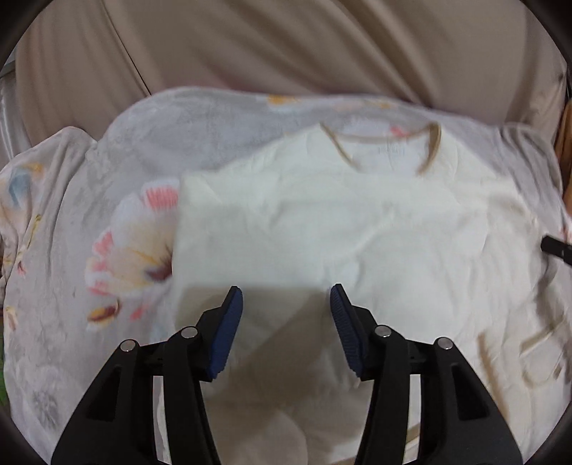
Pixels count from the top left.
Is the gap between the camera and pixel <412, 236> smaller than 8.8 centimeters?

No

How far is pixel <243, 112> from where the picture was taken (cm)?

34.5 centimeters

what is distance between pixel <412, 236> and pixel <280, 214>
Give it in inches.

4.5 inches

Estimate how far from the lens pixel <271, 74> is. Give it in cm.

34.8 centimeters

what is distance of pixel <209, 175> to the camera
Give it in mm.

191 millimeters

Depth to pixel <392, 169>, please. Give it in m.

0.247 meters

